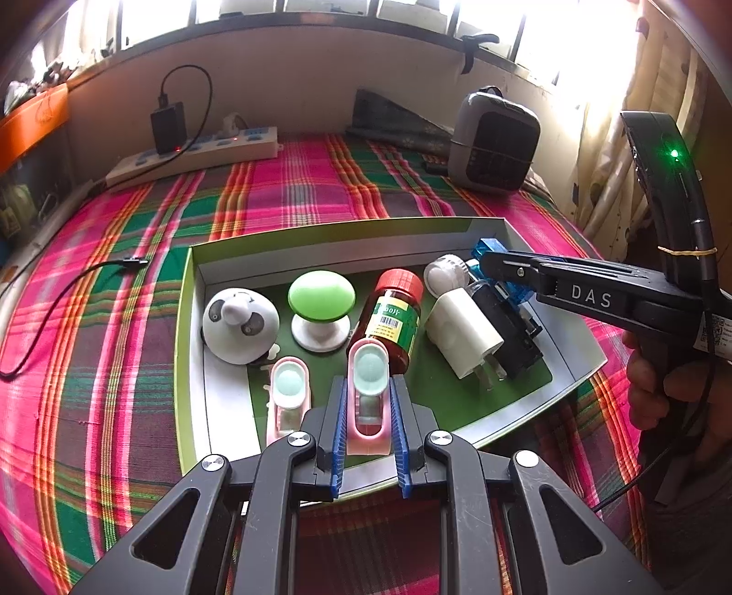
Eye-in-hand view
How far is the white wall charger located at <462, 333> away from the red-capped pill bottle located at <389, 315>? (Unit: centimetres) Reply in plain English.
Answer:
The distance separating the white wall charger located at <462, 333> and the red-capped pill bottle located at <389, 315> is roughly 4.0 centimeters.
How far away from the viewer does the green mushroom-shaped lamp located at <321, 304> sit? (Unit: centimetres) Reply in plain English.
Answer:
The green mushroom-shaped lamp located at <321, 304> sits 13.4 centimeters from the camera.
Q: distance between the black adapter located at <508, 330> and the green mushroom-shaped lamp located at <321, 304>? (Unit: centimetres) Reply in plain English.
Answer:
Between the black adapter located at <508, 330> and the green mushroom-shaped lamp located at <321, 304>, the distance is 10.9 centimeters.
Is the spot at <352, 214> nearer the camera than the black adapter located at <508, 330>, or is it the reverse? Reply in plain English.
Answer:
Out of the spot at <352, 214> and the black adapter located at <508, 330>, closest to the camera is the black adapter located at <508, 330>.
